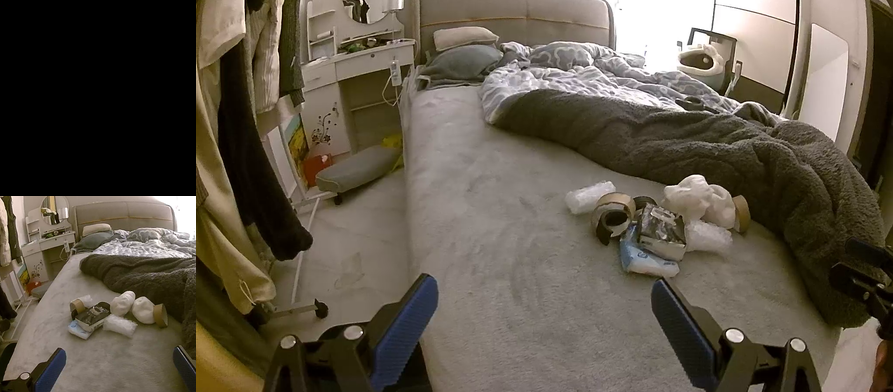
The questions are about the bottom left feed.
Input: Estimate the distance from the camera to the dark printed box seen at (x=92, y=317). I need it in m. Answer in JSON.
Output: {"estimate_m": 0.287}
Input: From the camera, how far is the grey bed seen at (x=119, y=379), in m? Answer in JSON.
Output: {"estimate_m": 0.177}
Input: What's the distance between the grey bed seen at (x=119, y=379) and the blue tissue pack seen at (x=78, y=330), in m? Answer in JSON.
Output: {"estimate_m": 0.138}
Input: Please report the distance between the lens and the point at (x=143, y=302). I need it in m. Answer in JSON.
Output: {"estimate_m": 0.275}
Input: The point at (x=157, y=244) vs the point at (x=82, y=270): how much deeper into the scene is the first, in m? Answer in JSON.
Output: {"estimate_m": 0.351}
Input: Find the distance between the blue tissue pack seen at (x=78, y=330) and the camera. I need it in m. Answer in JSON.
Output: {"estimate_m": 0.279}
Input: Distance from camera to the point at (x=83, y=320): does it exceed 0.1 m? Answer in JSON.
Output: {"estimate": true}
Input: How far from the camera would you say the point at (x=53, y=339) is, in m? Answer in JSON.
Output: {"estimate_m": 0.286}
